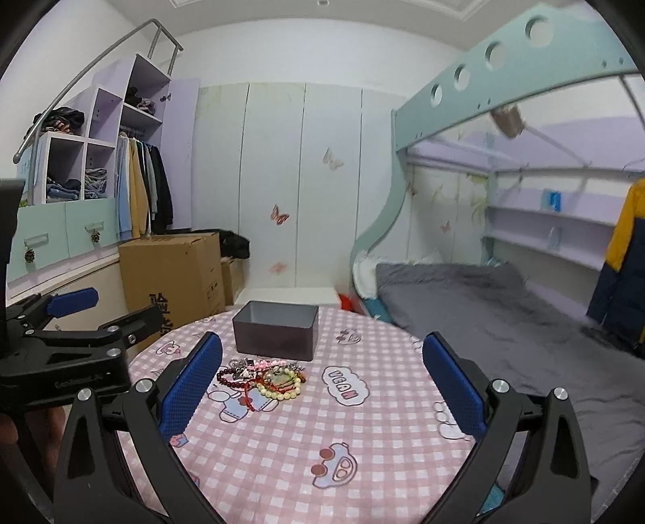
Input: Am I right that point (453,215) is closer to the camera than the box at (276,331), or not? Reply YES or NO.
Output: NO
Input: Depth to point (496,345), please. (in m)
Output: 0.708
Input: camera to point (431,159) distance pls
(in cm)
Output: 154.3
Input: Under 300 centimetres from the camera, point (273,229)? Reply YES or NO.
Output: YES
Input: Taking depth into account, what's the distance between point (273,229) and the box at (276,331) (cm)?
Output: 128.3
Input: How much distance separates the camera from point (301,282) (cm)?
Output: 171.2
